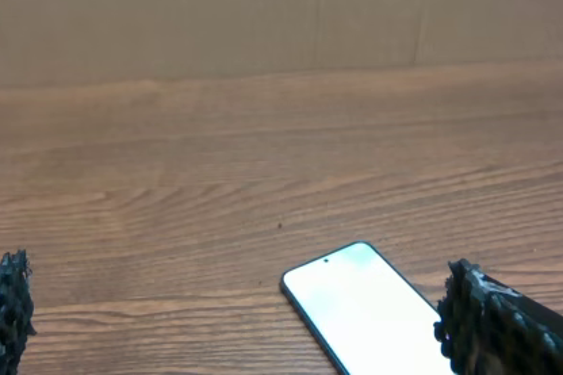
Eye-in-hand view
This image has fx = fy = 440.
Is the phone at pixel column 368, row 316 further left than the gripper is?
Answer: No.
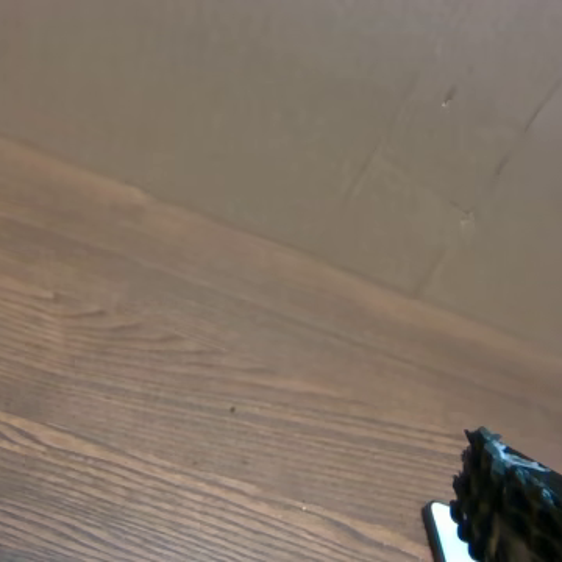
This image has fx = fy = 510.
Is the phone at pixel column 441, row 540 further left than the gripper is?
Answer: No.
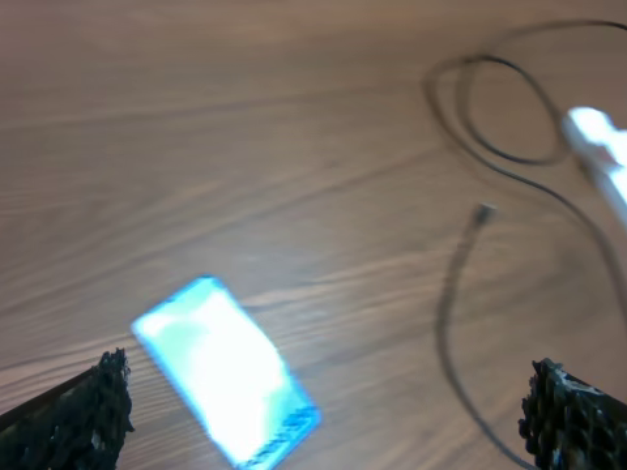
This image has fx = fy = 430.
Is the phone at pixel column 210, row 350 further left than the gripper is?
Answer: Yes.
